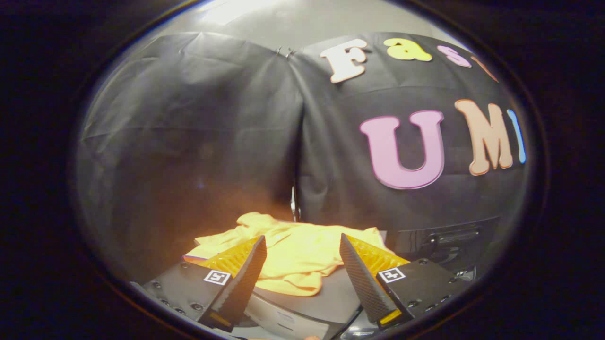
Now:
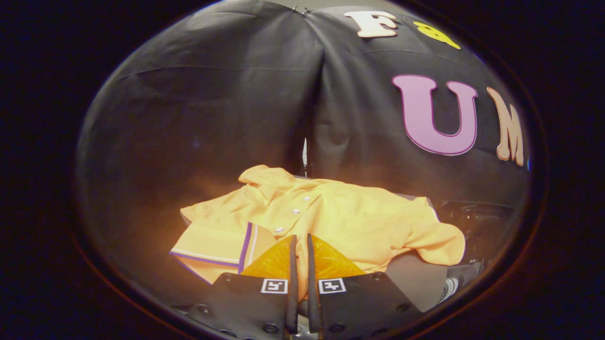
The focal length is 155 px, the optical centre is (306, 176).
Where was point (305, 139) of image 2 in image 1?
[292, 187]
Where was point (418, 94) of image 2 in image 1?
[383, 137]
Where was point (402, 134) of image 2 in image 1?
[372, 177]
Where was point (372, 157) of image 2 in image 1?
[348, 200]
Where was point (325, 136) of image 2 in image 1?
[307, 186]
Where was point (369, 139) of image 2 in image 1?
[344, 185]
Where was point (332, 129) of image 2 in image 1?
[312, 180]
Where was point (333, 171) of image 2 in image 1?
[316, 215]
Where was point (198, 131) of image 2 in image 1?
[205, 183]
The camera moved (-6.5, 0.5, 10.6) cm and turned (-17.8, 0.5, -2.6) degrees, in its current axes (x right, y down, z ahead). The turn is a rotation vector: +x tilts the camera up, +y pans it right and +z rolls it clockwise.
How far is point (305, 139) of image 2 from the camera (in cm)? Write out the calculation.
Match in image 1: (292, 187)
Lens distortion: too large to triangulate
Estimated depth ~ 53.3 cm
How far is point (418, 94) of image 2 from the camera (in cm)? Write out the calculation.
Match in image 1: (383, 137)
Lens distortion: too large to triangulate
Estimated depth ~ 31.0 cm
